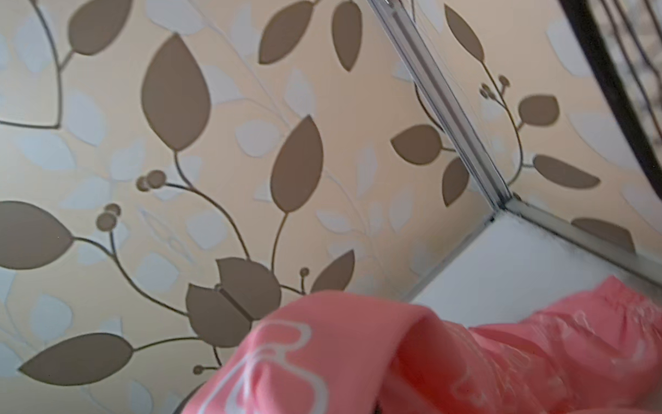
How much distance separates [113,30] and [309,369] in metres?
0.543

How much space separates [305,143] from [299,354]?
0.517 m

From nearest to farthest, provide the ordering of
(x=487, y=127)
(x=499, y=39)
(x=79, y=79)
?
1. (x=499, y=39)
2. (x=79, y=79)
3. (x=487, y=127)

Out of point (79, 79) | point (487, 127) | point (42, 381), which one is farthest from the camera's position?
point (42, 381)

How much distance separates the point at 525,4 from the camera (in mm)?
335

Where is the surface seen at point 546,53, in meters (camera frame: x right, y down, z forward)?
(0.220, -0.147, 0.360)

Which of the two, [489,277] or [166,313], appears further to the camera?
[166,313]

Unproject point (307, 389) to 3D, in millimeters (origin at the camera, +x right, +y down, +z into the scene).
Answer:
(-5, 34, 81)

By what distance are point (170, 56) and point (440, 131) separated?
45.2cm

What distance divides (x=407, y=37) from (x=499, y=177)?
276 millimetres

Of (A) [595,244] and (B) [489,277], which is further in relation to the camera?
(B) [489,277]

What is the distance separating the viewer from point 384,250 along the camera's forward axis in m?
0.688

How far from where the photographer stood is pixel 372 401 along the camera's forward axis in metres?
0.076

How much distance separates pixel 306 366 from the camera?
0.275 feet

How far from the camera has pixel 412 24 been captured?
1.749 feet

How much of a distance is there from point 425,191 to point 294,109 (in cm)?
27.8

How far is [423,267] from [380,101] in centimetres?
30.9

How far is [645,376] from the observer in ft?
1.217

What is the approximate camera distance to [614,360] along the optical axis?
0.392 meters

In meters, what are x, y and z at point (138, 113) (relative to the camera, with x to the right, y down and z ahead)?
(-0.275, -0.126, 0.510)

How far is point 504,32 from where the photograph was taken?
388 millimetres

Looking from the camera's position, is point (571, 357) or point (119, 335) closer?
point (571, 357)

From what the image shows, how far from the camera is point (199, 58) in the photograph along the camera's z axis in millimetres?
505
